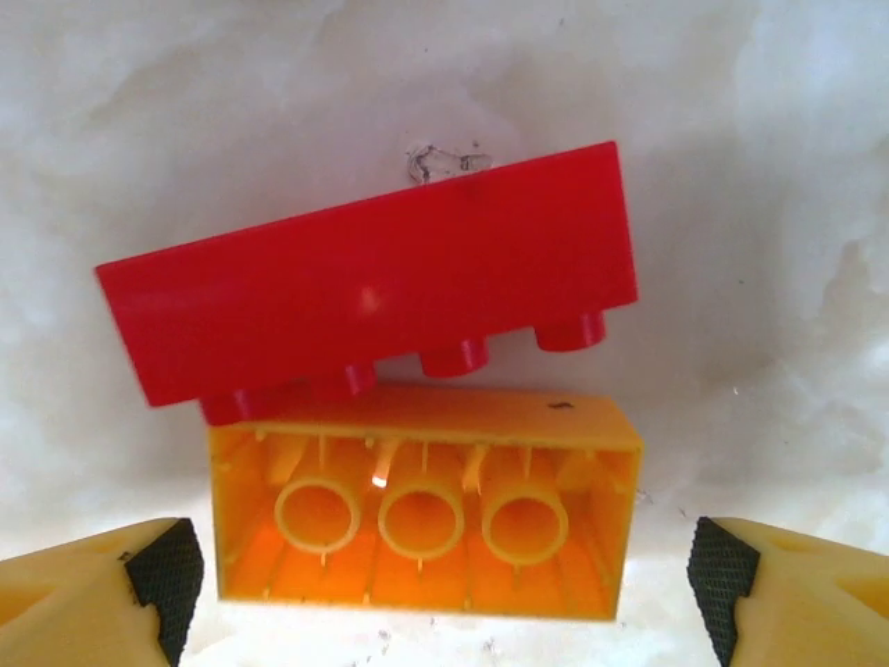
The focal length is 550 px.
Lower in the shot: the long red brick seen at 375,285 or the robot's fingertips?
the robot's fingertips

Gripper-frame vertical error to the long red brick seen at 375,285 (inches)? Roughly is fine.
up by 2

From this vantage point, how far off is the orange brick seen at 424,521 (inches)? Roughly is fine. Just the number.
3

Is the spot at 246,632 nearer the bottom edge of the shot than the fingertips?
yes

